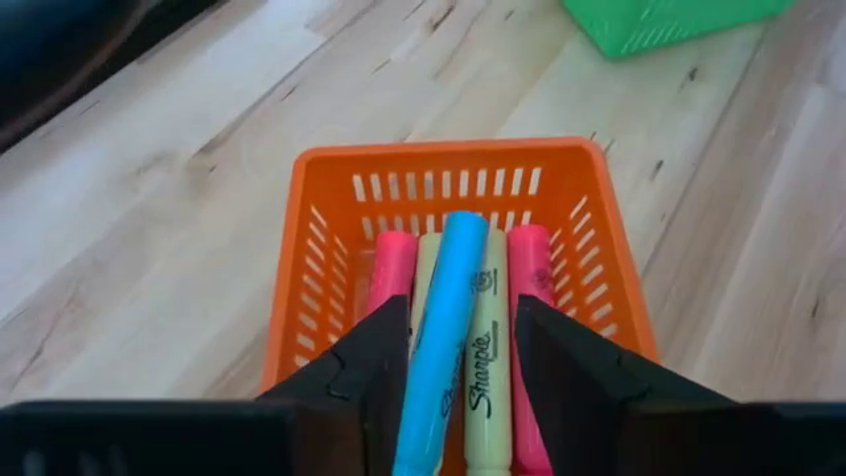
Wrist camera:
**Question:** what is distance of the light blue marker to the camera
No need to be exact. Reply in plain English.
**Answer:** Maybe 147 mm.

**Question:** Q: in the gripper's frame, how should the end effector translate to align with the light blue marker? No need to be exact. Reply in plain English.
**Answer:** 5 mm to the left and 28 mm down should do it.

